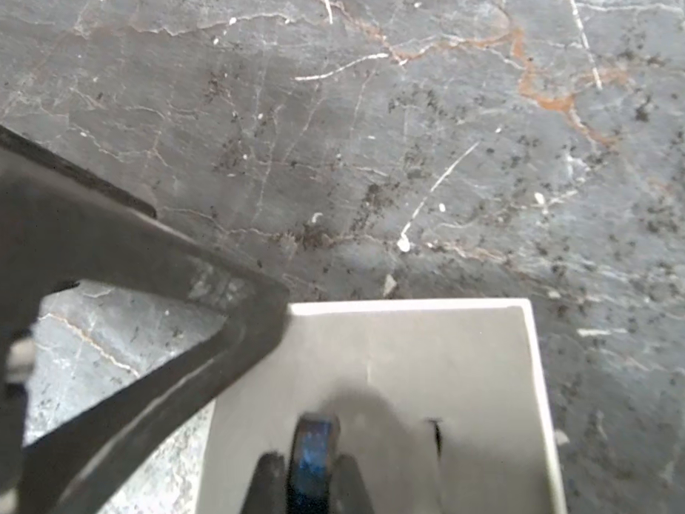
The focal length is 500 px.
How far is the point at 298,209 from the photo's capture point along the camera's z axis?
0.518ft

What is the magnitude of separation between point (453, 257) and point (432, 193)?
0.019m

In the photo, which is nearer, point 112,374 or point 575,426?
point 575,426

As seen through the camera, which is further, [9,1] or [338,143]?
[9,1]

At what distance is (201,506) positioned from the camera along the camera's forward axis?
4.89 inches

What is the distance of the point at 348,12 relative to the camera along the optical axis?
0.169 m

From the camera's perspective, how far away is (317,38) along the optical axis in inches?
6.68

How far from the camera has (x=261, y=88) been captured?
17.0cm

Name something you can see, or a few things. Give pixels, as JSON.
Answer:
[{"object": "dark blue-black ring", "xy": [314, 441]}, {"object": "slotted insert", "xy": [401, 364]}]

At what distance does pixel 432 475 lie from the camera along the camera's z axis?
0.116 metres

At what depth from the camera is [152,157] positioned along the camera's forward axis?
0.565ft

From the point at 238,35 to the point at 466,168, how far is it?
0.314ft

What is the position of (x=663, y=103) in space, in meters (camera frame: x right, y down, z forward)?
(0.092, -0.042, 0.144)

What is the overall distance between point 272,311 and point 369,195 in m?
0.058

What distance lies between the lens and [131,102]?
0.179 meters

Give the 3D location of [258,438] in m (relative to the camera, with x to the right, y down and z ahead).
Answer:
(-0.020, 0.039, 0.121)

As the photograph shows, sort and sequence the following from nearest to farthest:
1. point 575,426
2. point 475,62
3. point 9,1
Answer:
1. point 575,426
2. point 475,62
3. point 9,1

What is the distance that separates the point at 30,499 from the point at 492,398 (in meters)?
0.089
